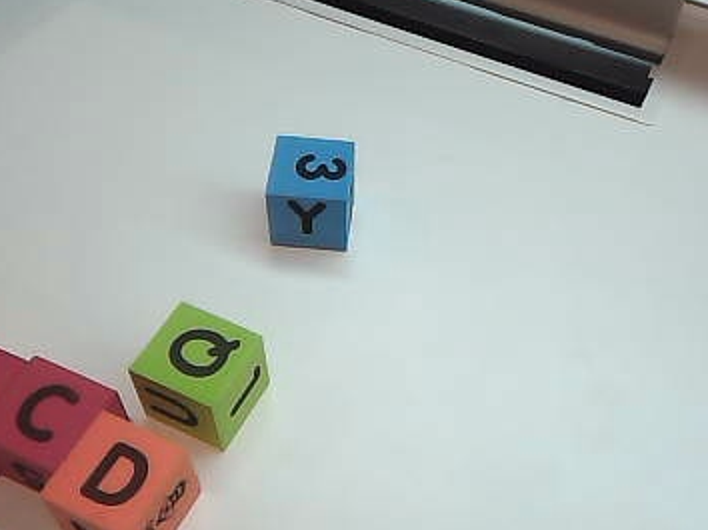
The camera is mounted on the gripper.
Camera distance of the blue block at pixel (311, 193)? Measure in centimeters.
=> 55.1 cm.
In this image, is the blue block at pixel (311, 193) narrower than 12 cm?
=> Yes.
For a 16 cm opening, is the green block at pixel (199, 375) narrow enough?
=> Yes.
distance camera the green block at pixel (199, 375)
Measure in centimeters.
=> 47.3 cm.
